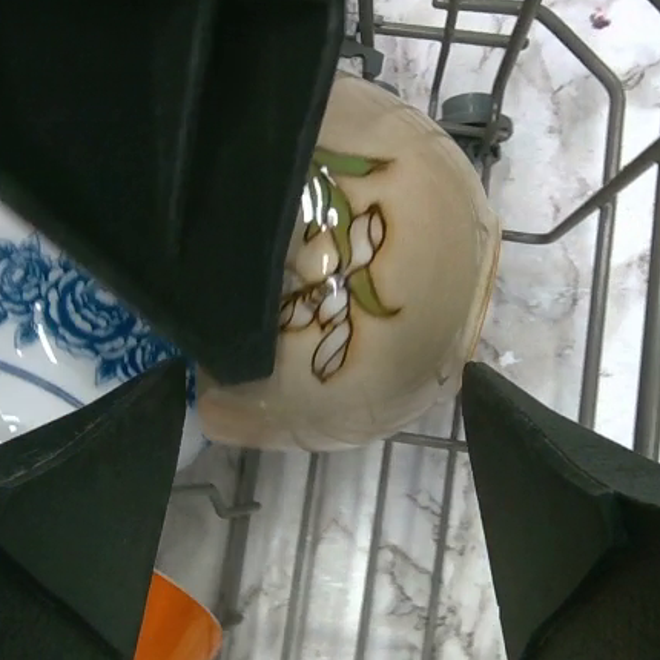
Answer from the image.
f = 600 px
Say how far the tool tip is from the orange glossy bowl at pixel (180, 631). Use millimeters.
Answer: Roughly 89mm.
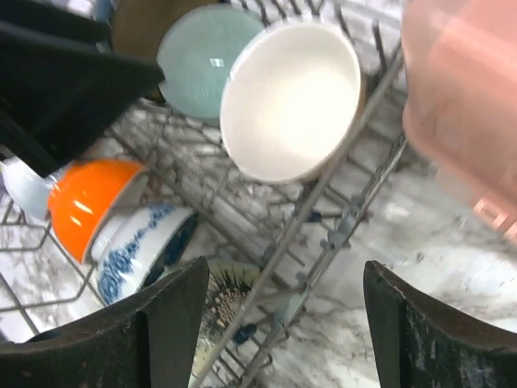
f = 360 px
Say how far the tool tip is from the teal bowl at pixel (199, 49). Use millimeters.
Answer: Roughly 283mm.
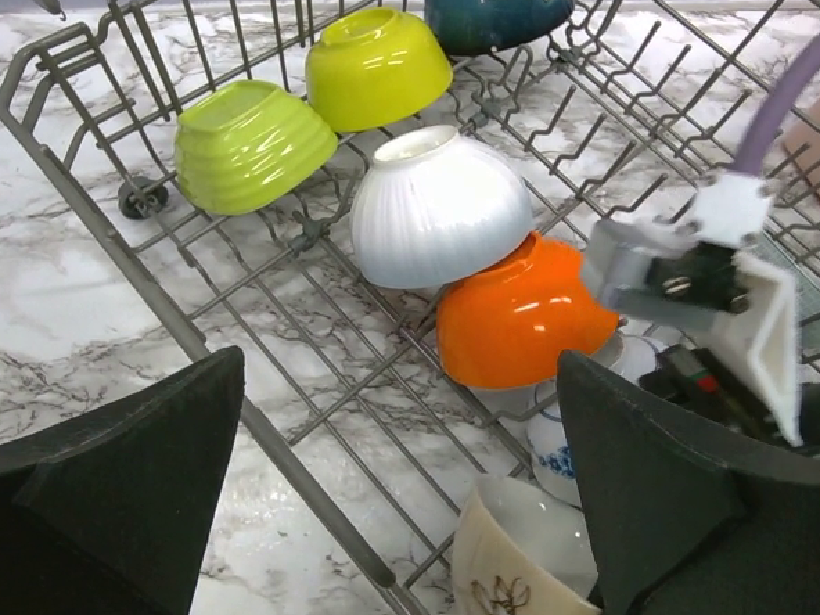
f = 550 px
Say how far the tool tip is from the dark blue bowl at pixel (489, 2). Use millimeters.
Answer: Roughly 342mm.
